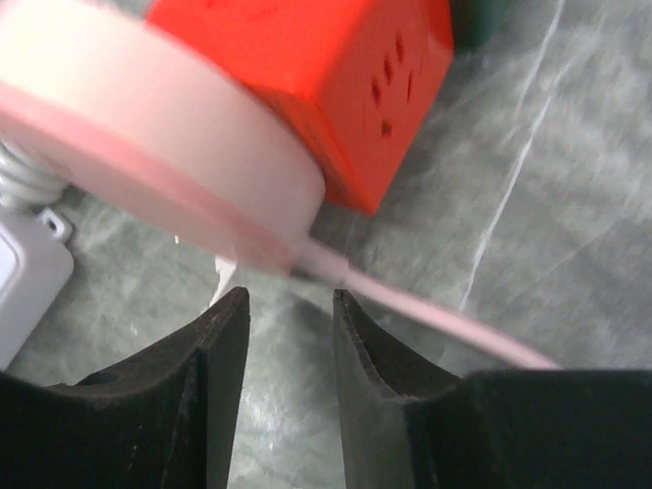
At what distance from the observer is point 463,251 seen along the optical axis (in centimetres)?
15.6

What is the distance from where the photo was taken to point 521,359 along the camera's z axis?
0.147 meters

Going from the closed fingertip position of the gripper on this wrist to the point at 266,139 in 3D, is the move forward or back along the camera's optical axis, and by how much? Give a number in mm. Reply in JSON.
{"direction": "back", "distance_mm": 47}

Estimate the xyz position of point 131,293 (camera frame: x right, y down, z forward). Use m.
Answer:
(-0.085, 0.022, 0.188)

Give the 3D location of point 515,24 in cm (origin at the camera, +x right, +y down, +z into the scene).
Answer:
(6.7, -7.7, 15.7)

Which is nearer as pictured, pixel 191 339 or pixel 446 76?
pixel 191 339

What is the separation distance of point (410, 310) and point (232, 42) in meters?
0.104

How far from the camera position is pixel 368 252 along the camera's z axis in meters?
0.164

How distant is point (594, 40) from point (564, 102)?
2.3 centimetres

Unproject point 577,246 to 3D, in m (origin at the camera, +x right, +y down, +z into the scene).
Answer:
(0.082, 0.001, 0.147)

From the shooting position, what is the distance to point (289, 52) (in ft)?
0.305

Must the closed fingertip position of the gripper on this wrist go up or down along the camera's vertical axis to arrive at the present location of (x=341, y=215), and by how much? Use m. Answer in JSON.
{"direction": "up", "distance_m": 0.029}

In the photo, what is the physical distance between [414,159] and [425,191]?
0.49 inches

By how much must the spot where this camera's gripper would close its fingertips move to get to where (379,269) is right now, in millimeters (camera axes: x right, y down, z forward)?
(32, -9, 14)

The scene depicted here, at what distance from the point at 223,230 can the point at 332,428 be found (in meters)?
0.095

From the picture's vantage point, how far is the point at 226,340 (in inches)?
4.02

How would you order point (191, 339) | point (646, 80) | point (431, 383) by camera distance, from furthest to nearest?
1. point (646, 80)
2. point (191, 339)
3. point (431, 383)

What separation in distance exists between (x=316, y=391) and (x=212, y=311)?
67 millimetres

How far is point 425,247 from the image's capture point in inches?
6.27

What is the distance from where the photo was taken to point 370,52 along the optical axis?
0.103 meters

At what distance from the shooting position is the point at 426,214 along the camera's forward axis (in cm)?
16.0

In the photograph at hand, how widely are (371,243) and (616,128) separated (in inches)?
3.48

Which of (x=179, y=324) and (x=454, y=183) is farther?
(x=179, y=324)

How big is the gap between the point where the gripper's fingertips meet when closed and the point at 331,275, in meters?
0.019

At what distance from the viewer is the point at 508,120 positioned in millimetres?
155

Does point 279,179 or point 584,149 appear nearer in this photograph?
point 279,179

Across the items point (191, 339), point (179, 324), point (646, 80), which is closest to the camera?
point (191, 339)
